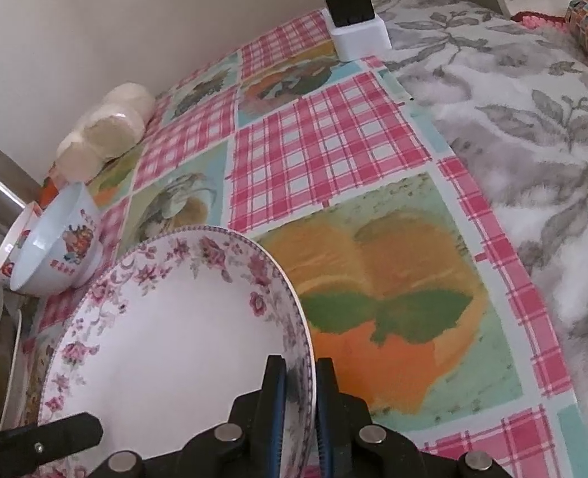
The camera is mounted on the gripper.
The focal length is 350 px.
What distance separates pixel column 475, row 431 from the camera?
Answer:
Maybe 8.8cm.
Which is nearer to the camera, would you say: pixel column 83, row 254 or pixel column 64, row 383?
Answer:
The nearer one is pixel column 64, row 383.
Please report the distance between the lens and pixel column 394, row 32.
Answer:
The depth is 28.6cm.
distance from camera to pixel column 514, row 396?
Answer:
I'd estimate 8.9cm.
